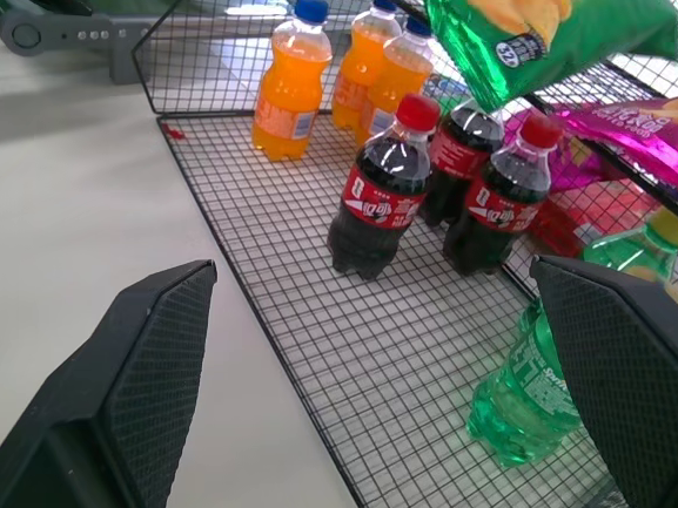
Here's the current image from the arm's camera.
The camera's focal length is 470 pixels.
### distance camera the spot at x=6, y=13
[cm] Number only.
39.9

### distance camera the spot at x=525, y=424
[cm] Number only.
29.5

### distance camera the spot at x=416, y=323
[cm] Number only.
39.9

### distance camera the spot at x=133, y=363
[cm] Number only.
6.3

